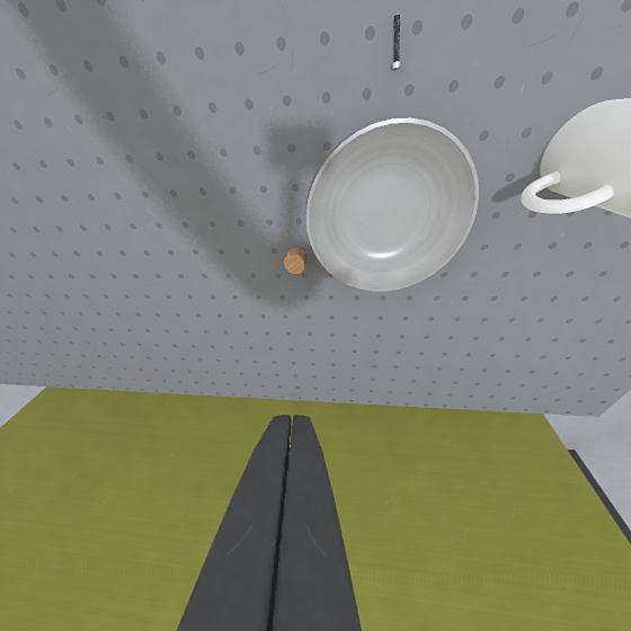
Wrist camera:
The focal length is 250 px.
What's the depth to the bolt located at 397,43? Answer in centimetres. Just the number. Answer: 19.8
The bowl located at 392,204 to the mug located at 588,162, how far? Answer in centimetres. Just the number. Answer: 15.0
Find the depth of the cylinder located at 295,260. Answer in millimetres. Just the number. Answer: 306
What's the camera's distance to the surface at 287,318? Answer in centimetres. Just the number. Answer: 39.3
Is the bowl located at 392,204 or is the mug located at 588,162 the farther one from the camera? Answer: bowl
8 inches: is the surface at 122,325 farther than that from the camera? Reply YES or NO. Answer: YES
